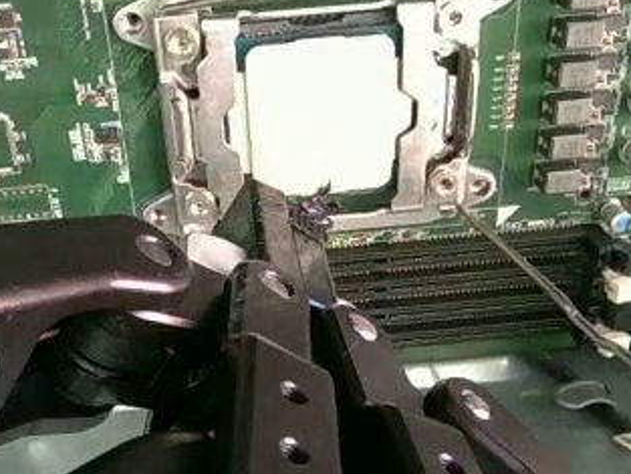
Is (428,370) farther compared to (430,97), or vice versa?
(428,370)

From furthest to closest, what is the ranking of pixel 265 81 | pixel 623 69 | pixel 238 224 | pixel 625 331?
pixel 625 331, pixel 623 69, pixel 265 81, pixel 238 224

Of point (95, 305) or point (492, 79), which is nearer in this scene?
point (95, 305)

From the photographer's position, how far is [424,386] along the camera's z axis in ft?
0.876

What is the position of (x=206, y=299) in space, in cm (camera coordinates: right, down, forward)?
(-1.6, 0.9, 11.9)

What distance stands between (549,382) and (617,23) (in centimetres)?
11.4

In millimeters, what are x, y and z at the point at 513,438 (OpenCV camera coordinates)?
(28, 29, 116)

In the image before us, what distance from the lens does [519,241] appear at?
0.252m

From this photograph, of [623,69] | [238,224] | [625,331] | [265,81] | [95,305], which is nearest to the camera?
[95,305]

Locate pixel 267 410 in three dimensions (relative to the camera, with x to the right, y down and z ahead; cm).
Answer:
(-0.5, 1.9, 8.7)

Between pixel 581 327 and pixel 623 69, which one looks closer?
pixel 623 69

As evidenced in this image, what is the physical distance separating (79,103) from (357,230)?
0.292 feet

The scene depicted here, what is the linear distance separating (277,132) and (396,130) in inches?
1.27

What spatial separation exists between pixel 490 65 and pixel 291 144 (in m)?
0.058

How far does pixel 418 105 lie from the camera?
0.716ft

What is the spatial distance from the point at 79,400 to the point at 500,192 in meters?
0.168

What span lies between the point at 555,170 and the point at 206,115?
0.327ft

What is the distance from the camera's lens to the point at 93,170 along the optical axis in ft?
0.728

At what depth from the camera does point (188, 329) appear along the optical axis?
109mm

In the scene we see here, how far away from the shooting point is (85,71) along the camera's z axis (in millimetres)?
209

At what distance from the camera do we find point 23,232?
97 millimetres

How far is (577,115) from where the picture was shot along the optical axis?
228mm

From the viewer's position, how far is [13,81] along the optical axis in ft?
0.679
